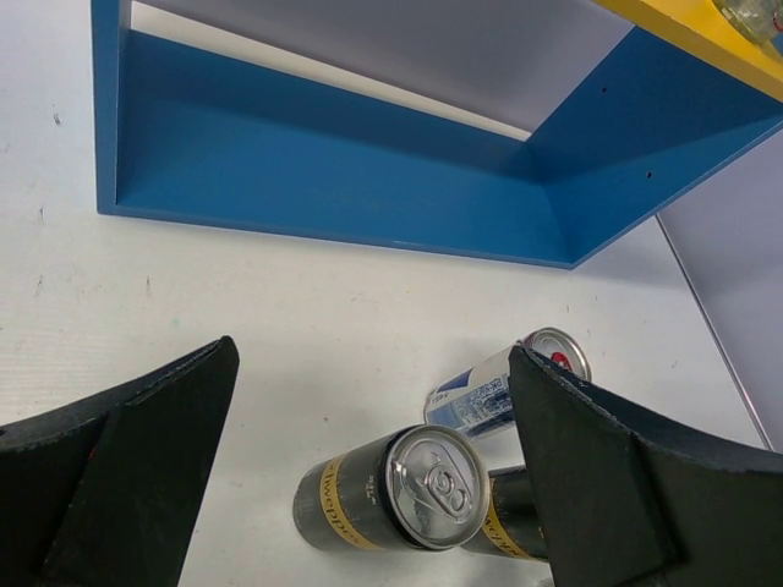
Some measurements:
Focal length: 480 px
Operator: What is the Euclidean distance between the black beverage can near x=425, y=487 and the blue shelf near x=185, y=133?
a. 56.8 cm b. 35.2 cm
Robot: b
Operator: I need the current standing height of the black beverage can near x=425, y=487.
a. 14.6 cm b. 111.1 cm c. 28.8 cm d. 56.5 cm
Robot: a
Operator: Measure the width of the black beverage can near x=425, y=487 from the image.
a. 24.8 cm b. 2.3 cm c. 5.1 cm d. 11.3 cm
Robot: c
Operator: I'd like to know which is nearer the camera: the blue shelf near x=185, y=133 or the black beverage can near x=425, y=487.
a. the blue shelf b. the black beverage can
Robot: b
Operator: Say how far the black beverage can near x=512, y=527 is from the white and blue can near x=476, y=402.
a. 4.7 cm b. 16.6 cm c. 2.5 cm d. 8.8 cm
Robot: d
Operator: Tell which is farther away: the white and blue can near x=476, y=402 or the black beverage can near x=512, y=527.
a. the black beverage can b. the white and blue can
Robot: b
